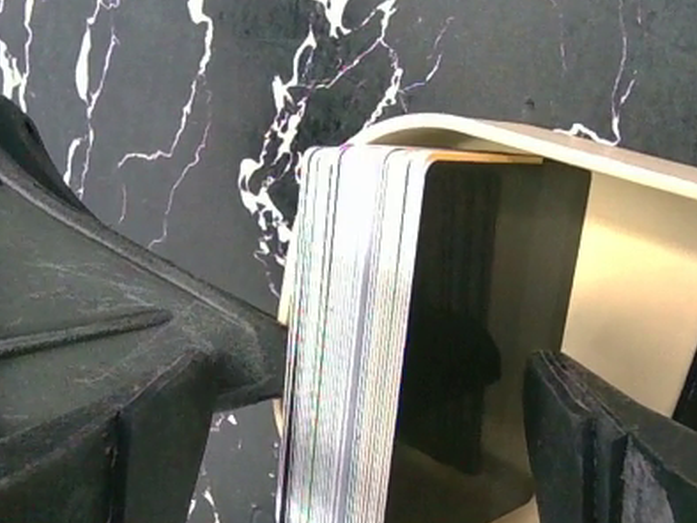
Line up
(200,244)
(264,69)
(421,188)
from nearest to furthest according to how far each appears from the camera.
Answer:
(421,188) → (264,69) → (200,244)

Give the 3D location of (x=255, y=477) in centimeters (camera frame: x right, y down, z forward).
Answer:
(-3.3, 7.7, 24.8)

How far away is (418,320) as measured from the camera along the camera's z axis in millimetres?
127

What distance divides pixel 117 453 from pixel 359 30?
0.138 m

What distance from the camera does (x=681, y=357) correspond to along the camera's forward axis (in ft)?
0.479

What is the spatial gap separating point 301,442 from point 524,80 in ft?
0.326

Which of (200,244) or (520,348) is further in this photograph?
(200,244)

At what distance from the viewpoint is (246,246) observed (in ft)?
0.773

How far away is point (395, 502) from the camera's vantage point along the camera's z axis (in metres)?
0.135

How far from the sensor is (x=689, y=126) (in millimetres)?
144

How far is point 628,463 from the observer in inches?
3.22

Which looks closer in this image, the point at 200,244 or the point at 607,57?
the point at 607,57

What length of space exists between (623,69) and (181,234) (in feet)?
0.536

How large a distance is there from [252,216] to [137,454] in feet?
0.444

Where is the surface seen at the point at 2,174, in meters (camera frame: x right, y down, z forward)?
(-0.072, -0.018, 0.150)

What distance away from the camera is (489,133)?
128mm

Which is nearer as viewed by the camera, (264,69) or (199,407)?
(199,407)

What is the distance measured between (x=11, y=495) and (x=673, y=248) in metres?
0.130

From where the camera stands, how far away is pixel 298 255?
140mm

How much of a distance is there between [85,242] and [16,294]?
0.018m

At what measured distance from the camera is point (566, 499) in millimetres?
109

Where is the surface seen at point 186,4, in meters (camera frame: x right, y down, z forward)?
(-0.054, -0.086, 0.239)

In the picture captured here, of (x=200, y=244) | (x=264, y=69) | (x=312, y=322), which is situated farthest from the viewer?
(x=200, y=244)
